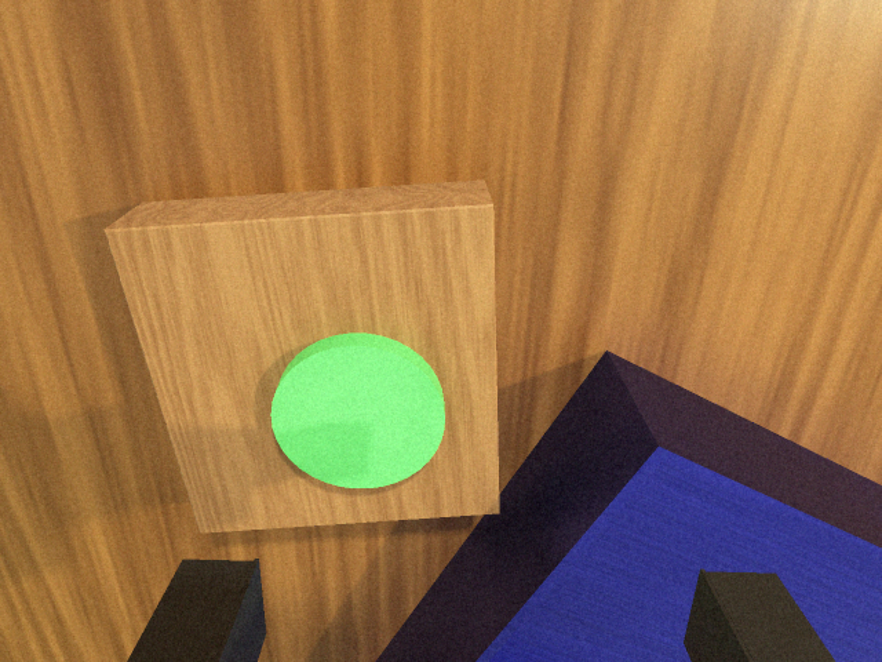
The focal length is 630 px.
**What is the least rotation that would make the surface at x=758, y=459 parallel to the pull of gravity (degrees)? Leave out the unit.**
0

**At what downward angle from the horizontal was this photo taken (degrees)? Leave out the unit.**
63

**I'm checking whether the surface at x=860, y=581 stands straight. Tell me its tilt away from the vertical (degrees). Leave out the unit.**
90

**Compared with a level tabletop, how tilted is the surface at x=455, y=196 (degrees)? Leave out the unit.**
90

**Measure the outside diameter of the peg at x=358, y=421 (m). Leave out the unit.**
0.043

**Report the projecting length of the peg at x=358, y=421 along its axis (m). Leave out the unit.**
0.007

